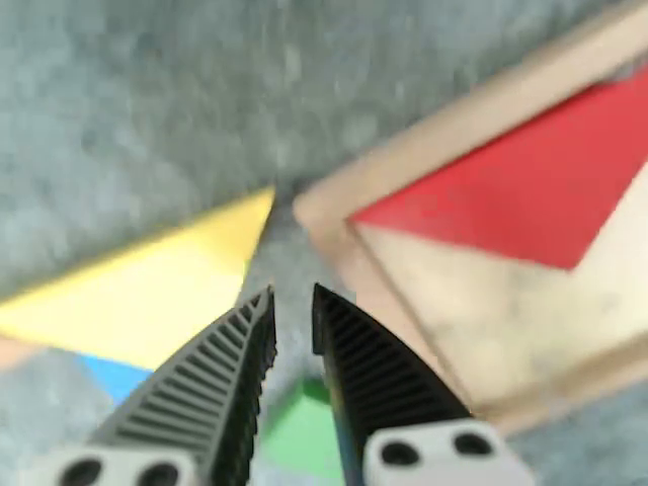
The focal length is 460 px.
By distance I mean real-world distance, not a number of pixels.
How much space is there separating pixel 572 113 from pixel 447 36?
34 millimetres

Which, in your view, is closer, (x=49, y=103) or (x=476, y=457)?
(x=476, y=457)

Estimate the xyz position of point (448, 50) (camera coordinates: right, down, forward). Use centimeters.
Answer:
(3.2, -4.6, 11.3)

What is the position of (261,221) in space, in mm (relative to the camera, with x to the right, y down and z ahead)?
(-16, -5, 132)

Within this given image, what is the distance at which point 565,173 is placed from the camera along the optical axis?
0.353ft

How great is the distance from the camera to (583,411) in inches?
7.09

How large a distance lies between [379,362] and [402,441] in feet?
0.074

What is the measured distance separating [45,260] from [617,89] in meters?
0.158

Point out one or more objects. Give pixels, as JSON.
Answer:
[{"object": "yellow triangle", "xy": [153, 284]}]

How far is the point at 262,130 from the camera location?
0.119 metres

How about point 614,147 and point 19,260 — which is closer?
point 614,147

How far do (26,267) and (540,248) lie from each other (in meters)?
0.150

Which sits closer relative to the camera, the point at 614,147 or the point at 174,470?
the point at 174,470

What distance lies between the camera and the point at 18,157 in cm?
12.4

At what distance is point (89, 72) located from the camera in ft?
0.363

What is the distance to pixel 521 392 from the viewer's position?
166 millimetres

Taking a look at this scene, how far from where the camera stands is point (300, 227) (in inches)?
5.35

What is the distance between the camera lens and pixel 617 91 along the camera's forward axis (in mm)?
97
